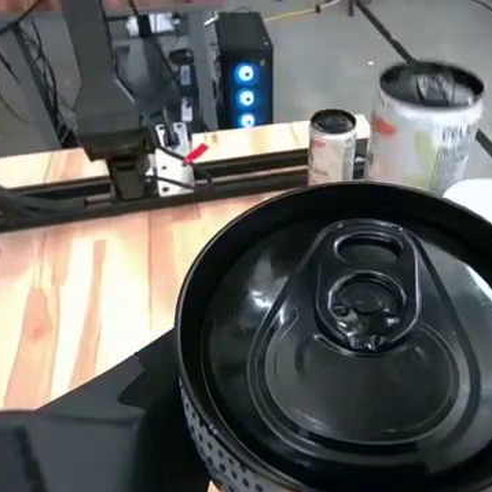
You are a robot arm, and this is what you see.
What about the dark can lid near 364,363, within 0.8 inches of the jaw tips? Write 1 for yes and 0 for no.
0
